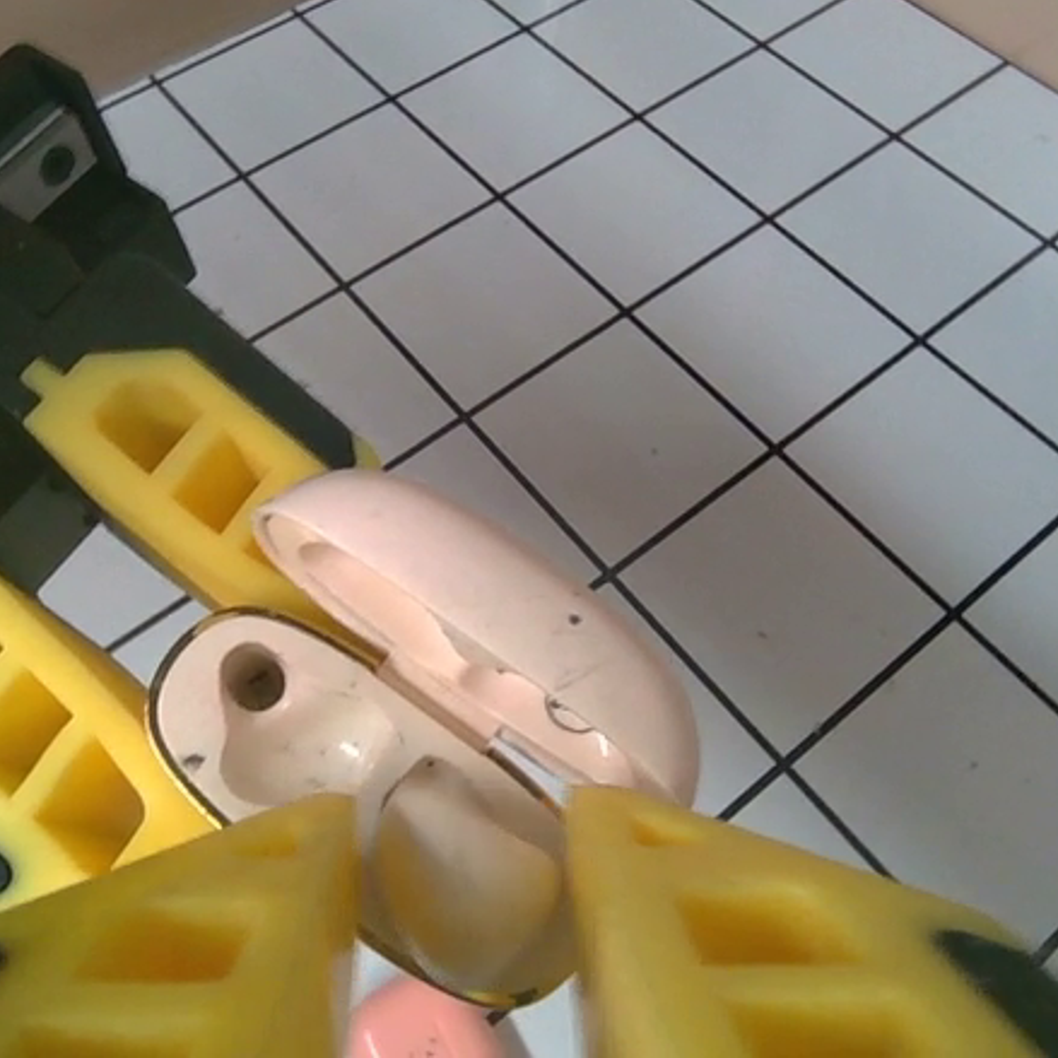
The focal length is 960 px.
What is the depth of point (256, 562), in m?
0.11
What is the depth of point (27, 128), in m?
0.13
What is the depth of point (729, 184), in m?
0.51
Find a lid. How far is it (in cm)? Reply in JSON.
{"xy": [516, 649], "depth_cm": 8.8}
